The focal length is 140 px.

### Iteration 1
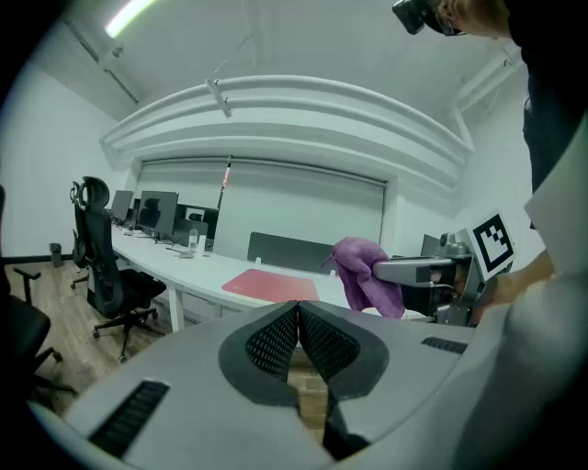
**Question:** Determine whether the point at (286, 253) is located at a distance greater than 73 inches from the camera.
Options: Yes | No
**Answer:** No


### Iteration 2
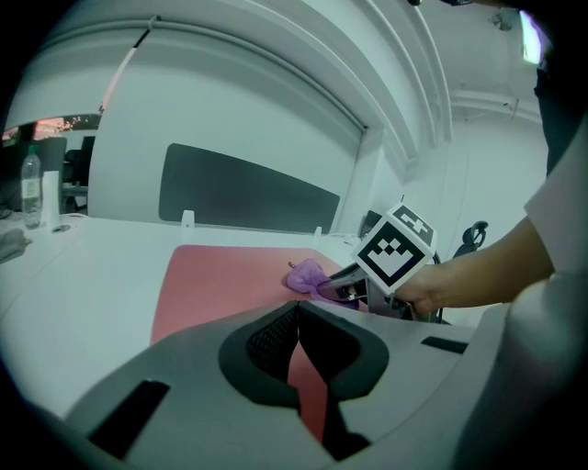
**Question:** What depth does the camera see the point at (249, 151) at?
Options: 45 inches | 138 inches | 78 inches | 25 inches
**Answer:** 25 inches

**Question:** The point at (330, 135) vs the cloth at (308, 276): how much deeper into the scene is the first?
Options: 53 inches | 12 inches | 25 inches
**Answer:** 25 inches

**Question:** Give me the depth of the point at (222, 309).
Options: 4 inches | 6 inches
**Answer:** 6 inches

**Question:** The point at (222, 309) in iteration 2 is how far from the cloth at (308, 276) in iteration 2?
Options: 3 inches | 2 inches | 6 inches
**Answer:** 6 inches

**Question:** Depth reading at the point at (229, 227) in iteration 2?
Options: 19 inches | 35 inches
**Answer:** 19 inches

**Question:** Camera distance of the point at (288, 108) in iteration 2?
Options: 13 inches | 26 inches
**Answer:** 26 inches

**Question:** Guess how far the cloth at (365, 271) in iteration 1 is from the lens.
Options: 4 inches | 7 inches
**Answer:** 7 inches

